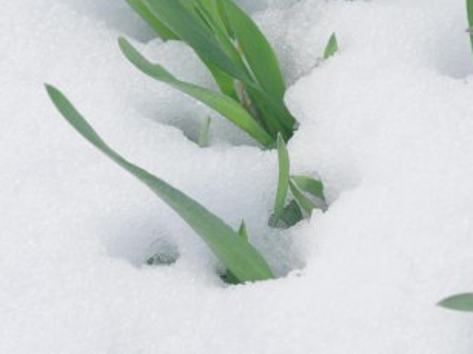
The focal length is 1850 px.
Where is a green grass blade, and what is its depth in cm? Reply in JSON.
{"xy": [177, 203], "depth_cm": 54.7}
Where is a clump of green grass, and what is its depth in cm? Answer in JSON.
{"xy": [187, 19], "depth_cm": 59.9}
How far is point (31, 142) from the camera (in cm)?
61.5
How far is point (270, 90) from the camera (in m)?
0.63
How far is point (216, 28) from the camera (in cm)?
62.2
